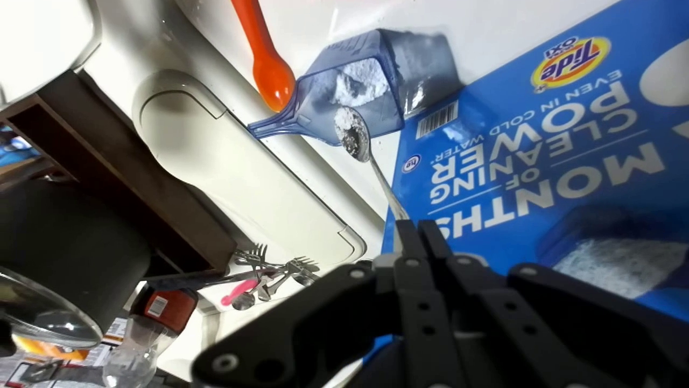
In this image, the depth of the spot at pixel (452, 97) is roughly 0.343 meters.
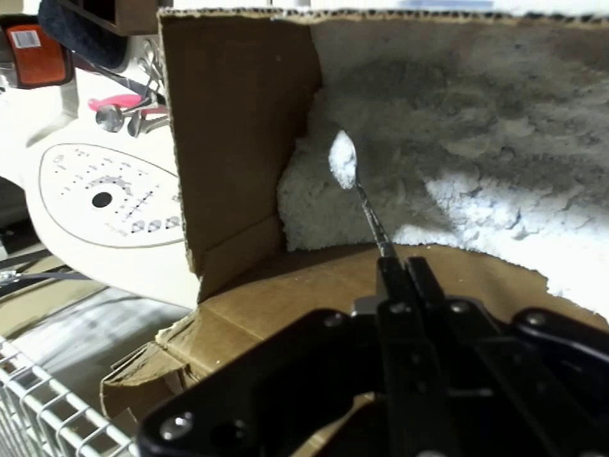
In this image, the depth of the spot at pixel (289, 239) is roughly 0.310 meters.
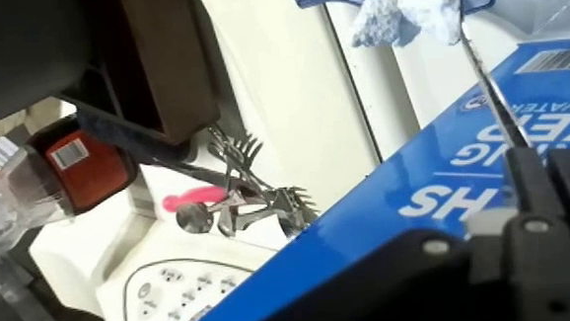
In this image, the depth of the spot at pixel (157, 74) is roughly 0.590 meters.
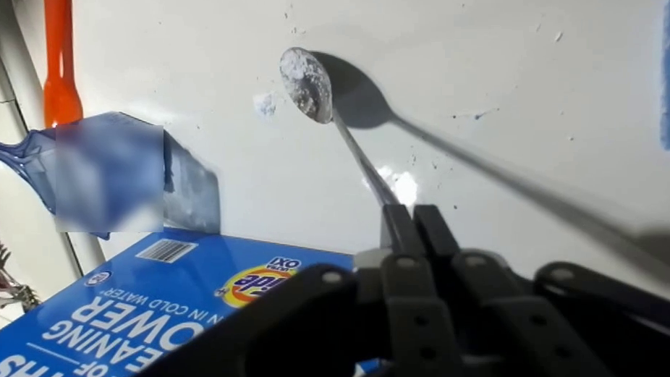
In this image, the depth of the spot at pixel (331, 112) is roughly 0.289 meters.
